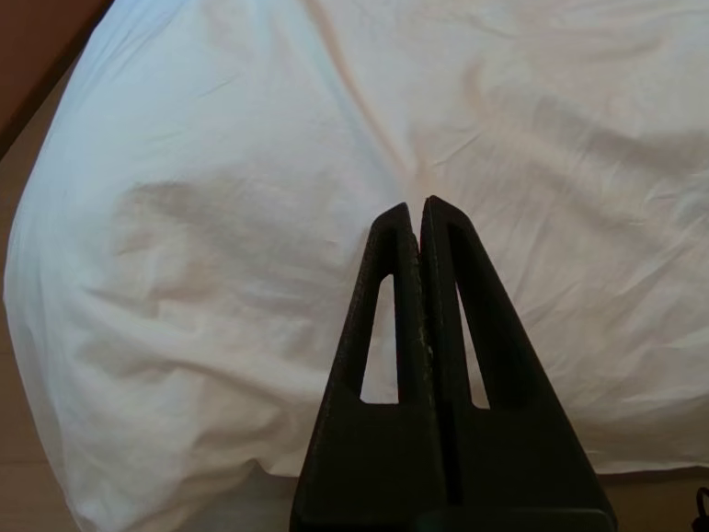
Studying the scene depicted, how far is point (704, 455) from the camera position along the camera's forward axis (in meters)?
0.394

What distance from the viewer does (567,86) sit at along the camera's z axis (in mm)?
355

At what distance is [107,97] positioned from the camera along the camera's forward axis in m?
0.417

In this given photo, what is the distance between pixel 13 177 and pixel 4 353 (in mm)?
470

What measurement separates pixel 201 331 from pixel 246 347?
0.029 metres

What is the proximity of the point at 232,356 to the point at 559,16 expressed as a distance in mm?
311

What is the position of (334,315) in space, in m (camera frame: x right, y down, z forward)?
(-0.011, 0.029, 0.357)

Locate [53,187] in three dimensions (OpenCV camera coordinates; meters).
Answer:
(-0.206, -0.054, 0.414)

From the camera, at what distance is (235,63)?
1.264ft

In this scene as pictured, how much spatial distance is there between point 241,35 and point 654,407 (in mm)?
351

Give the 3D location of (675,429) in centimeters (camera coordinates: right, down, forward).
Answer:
(20.1, 10.2, 37.2)

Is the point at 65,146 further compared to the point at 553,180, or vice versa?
the point at 65,146

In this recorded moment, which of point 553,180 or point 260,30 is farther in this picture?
point 260,30

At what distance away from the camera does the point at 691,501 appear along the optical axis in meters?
0.699

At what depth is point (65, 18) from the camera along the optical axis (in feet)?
5.512

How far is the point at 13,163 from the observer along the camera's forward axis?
1.323m

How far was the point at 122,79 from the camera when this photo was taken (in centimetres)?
41.9

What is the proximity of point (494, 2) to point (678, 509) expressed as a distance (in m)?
0.616

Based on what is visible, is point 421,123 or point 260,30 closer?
point 421,123

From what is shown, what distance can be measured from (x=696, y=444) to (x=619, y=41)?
265mm

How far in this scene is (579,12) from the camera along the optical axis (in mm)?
402
